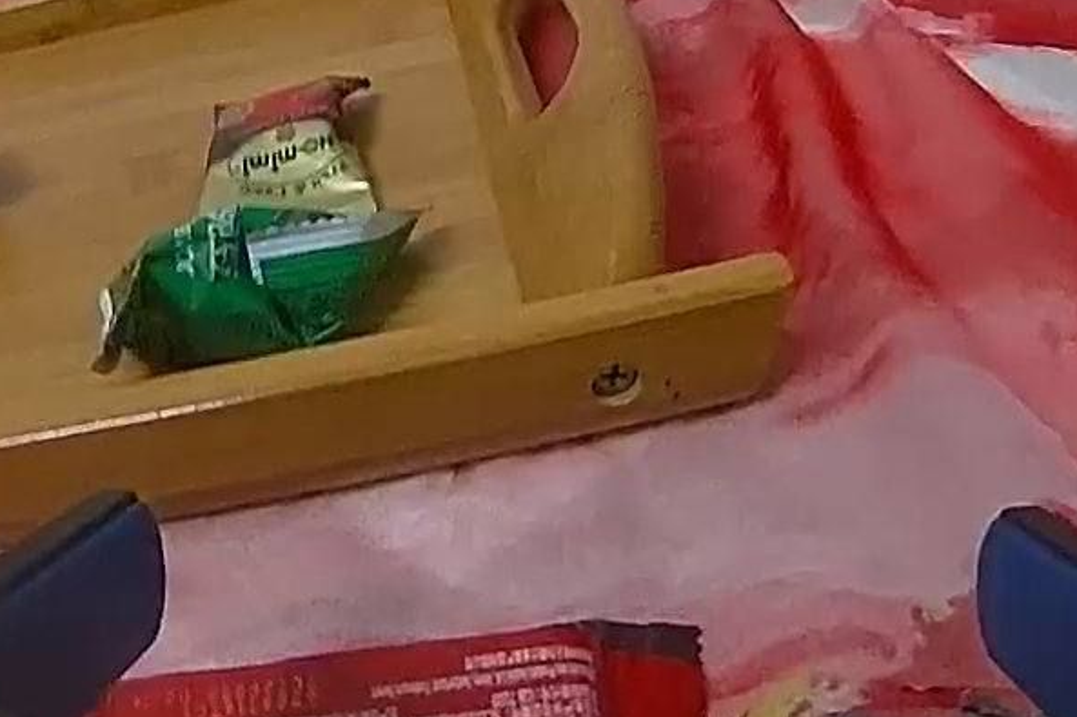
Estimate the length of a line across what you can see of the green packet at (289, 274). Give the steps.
True size ≈ 5.5 cm
Edge pixels: (103, 299), (394, 261)
Apparent size = sqrt((394 - 103)^2 + (299 - 261)^2) = 293 px
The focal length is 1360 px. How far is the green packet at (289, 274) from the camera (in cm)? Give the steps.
Depth = focal length * true size / apparent size = 1360 * 5.5 / 293 = 25.5 cm
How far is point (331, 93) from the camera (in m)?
0.32
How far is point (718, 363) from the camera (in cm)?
22.7
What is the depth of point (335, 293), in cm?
24.5
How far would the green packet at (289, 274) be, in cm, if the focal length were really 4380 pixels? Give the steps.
Depth = focal length * true size / apparent size = 4380 * 5.5 / 293 = 82.2 cm
